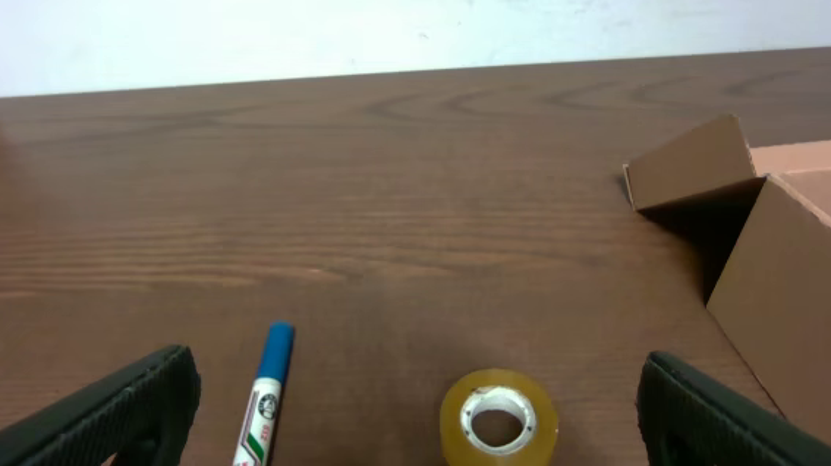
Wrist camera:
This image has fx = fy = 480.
[request] Give the fingertip-relative position of the tape, gripper frame.
[reply] Right 0.040 meters, then down 0.115 meters, then forward 0.103 meters.
[request] To get my fingers lined up with the blue marker, which way and how far do I move sideways?
[reply] Left 0.078 meters.
[request] What's the forward offset of the blue marker from the fingertips along the tool axis?
[reply] 0.084 meters.
